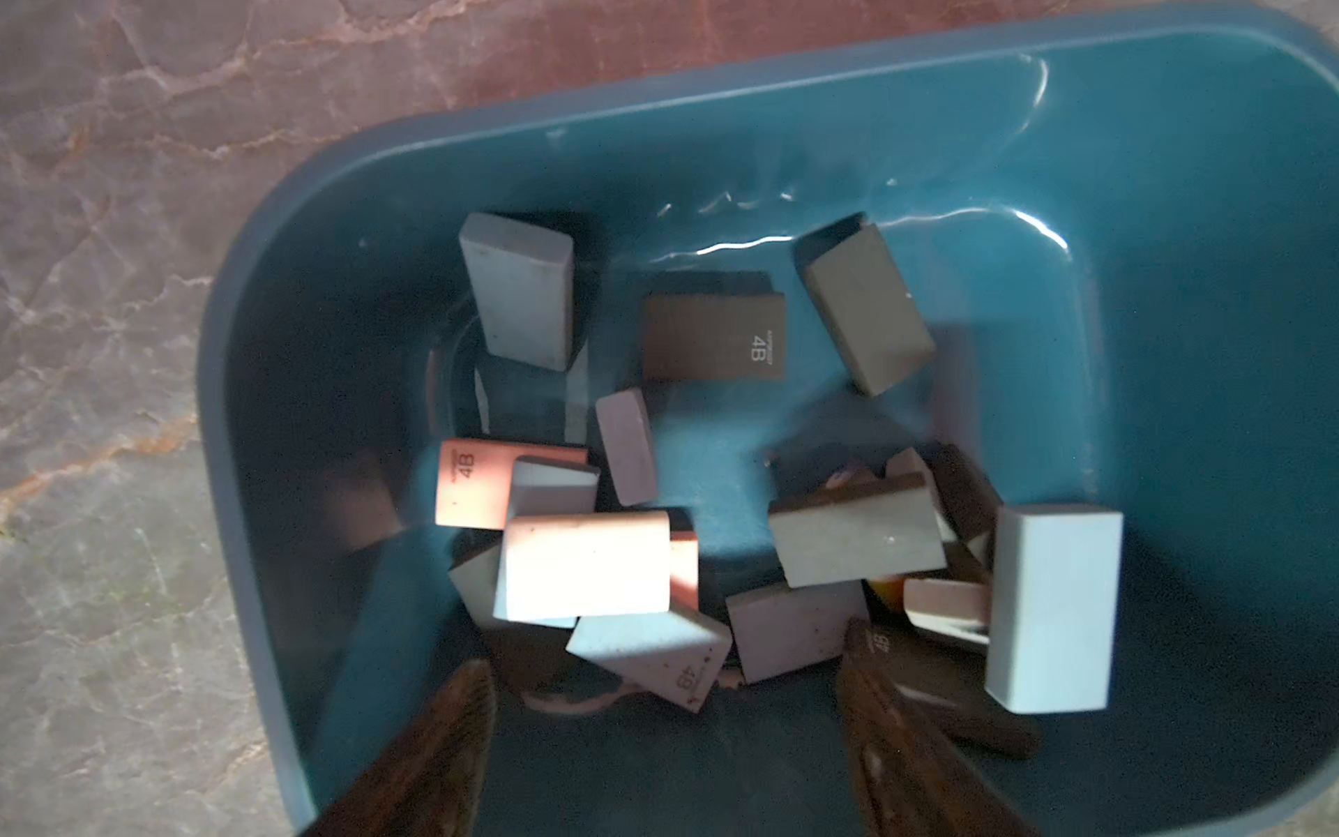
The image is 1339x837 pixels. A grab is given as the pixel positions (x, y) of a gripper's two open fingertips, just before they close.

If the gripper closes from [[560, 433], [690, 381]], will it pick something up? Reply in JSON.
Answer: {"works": true}

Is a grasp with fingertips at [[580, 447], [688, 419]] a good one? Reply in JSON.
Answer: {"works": true}

